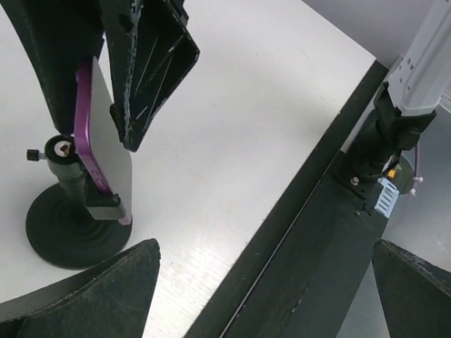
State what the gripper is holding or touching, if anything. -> A thin, phone-like item with a purple edge
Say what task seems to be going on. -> Placing or removing a phone-like item on a stand
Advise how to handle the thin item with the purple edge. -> Grip it gently by its edges and keep it steady so that it doesn't slip or get scratched.
Distance between end-effector fingertips and the phone stand at (68, 231), in cm? Number only. -> 34.2
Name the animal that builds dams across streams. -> Beaver
